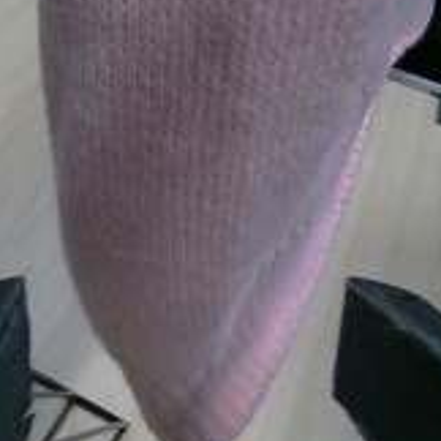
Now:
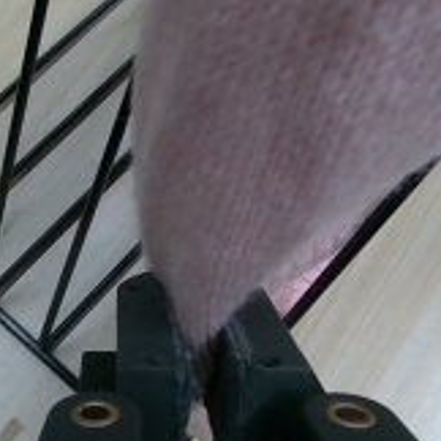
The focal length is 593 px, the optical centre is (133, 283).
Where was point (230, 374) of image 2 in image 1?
on the gripper
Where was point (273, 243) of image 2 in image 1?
moved
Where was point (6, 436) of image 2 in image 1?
out of view
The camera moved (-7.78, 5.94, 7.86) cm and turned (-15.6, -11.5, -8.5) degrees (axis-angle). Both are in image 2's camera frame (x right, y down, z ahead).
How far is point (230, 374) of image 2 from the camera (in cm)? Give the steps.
In image 1: it moves with the camera, so can't triangulate
Depth by eye ≈ 8.6 cm
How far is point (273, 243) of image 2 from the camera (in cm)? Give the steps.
In image 1: it moved, so can't triangulate
Depth by eye ≈ 8.6 cm
